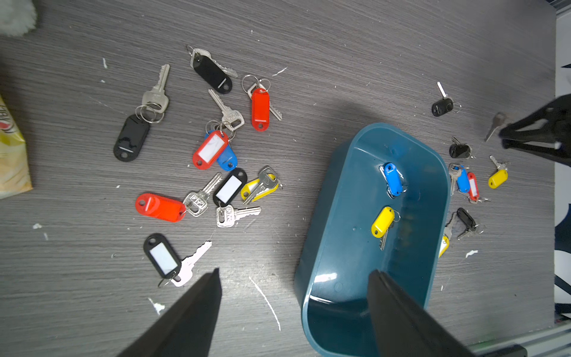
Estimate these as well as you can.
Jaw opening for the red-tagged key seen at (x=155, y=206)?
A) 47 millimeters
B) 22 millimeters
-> B)
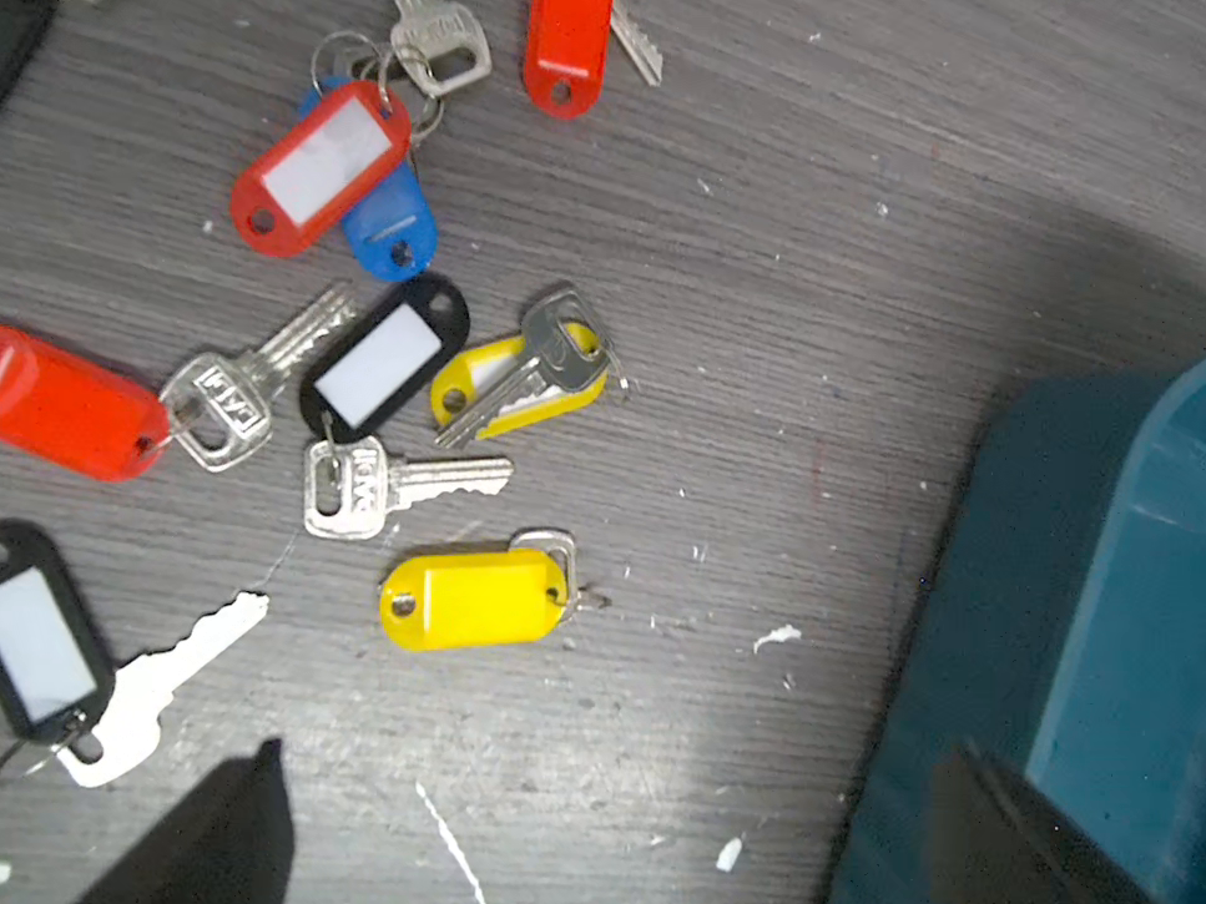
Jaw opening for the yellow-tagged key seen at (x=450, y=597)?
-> 23 millimeters
